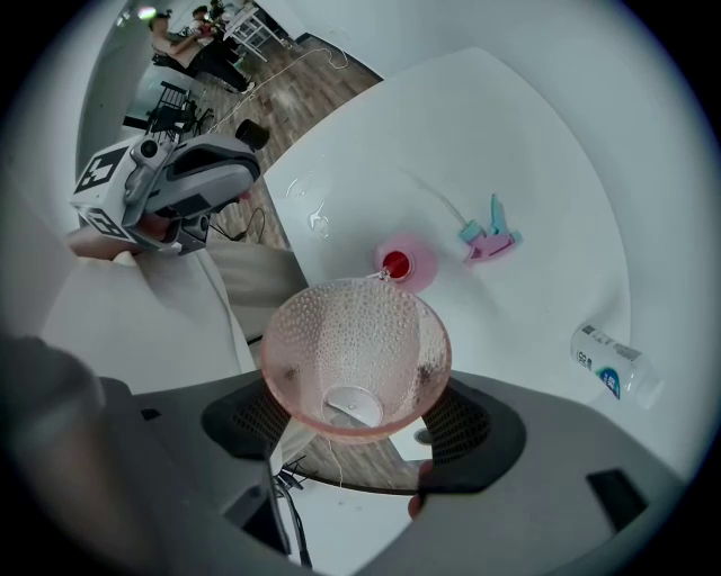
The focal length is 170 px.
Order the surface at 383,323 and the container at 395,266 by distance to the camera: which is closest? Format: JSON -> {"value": "surface at 383,323"}
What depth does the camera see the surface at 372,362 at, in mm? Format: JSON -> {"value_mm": 102}
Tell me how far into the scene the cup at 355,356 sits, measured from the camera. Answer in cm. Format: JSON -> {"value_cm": 10.3}
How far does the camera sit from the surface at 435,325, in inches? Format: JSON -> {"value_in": 2.8}
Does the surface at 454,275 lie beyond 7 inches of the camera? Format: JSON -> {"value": true}
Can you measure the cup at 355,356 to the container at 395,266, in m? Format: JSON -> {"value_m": 0.072}
